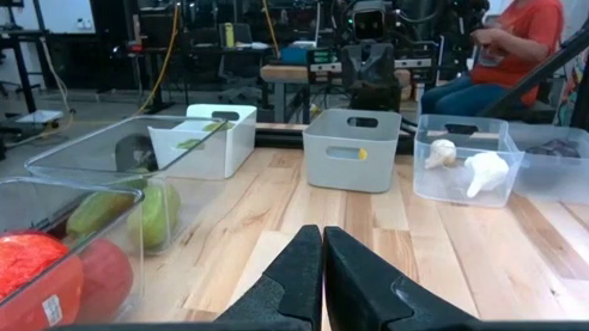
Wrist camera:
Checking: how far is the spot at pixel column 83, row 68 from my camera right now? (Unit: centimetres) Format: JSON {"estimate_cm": 410.8}
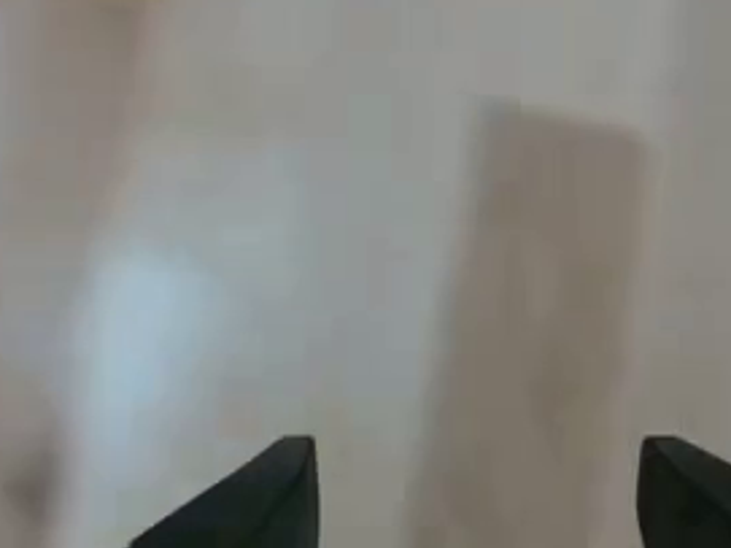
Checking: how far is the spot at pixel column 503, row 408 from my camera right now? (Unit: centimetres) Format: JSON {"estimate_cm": 22.6}
